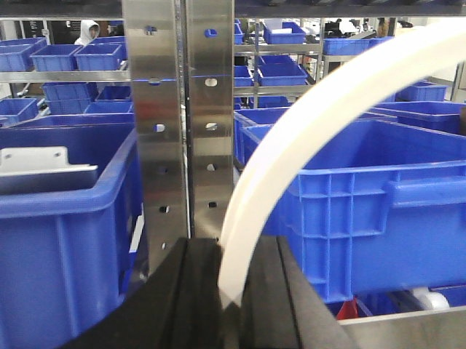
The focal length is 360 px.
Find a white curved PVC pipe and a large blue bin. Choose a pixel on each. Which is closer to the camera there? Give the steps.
White curved PVC pipe: at (406, 58), depth ≈ 8.3 cm
Large blue bin: at (65, 240), depth ≈ 31.3 cm
Comparison: 8.3 < 31.3
Closer to the camera: white curved PVC pipe
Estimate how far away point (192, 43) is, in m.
0.35
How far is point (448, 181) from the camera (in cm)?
39.8
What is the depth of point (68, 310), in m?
0.34
